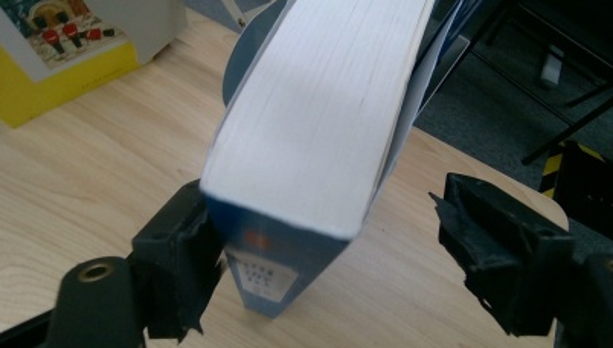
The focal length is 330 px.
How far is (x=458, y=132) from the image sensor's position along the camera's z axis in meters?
1.238

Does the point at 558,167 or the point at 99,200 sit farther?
the point at 558,167

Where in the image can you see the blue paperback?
(317, 118)

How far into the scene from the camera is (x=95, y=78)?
0.322m

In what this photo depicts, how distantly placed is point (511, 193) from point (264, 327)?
29.0 centimetres

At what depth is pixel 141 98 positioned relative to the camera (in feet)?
1.105

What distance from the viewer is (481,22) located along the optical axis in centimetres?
153.9

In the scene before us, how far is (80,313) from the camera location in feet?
0.172

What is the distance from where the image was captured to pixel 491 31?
1.501m

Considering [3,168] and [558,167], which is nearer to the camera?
[3,168]

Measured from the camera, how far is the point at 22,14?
0.234 meters

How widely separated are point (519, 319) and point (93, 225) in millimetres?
306

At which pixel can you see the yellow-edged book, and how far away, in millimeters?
(57,57), 278 millimeters

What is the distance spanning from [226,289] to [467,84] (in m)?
1.380

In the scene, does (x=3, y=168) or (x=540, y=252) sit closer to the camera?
(x=540, y=252)

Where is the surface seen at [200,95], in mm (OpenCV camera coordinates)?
(-113, -83, 350)

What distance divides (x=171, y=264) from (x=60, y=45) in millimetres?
299

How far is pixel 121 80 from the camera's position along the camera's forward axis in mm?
343

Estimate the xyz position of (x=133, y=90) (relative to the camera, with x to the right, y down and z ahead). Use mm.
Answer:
(-179, -86, 340)
